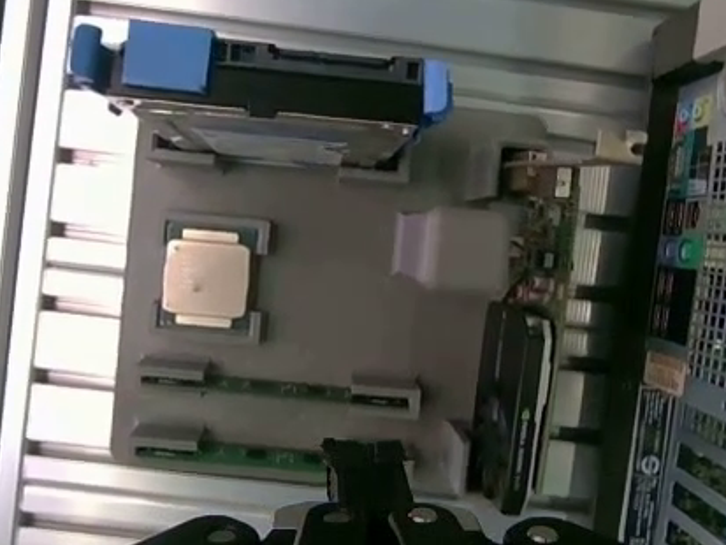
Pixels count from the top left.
[INFO] depth of the outer stick seen at <232, 449> (inches): 14
[INFO] farther from camera (the point at <296, 116> vs the point at <385, 2>): point at <385, 2>
[INFO] depth at the point at <130, 14> (inches): 14
[INFO] true distance the point at <570, 159> to the outer stick seen at <232, 449> (inches): 9
[INFO] distance between the point at <296, 116> and the point at <385, 2> (inches): 7
[INFO] the point at <570, 159> distance from lens (inches): 12
